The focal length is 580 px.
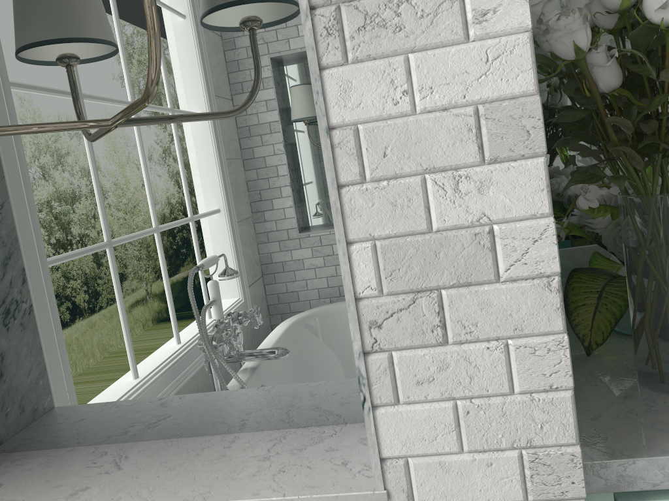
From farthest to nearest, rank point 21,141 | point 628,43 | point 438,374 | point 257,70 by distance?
1. point 628,43
2. point 21,141
3. point 257,70
4. point 438,374

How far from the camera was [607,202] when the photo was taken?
1111 millimetres

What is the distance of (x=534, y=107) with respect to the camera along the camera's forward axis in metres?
0.62

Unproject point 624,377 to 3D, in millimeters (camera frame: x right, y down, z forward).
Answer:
(479, 251, 958)

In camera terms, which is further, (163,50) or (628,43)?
(628,43)

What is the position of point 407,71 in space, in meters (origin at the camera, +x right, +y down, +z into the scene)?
(0.08, -0.17, 0.64)

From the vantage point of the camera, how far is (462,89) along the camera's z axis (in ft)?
2.07

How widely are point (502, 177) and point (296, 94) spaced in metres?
0.34

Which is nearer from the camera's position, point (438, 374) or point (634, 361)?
point (438, 374)

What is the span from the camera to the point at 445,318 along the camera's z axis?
67 cm

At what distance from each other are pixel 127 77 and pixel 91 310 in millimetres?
374

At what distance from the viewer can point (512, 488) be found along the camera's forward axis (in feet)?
2.23

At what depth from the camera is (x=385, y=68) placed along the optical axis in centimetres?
64

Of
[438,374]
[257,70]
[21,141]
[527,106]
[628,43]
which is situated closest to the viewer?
[527,106]

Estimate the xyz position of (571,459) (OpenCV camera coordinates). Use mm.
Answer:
(273, 269, 667)

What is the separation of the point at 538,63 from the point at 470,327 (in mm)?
552

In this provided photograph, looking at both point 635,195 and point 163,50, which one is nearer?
point 163,50

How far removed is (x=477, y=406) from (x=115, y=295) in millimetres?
578

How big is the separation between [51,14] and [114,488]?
27.6 inches

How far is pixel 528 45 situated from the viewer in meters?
0.61

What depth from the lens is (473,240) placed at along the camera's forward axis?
0.65 m

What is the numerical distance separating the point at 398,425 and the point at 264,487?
205mm

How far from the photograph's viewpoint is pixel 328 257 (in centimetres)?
86
